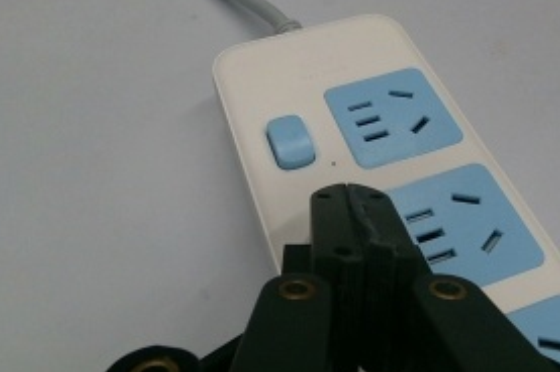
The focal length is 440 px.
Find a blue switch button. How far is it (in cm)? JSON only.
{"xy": [290, 140], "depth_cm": 13.0}
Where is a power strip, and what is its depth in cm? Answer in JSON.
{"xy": [342, 114], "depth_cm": 13.7}
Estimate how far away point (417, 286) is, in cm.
7.3
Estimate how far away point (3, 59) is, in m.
0.196
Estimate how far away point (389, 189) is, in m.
0.123
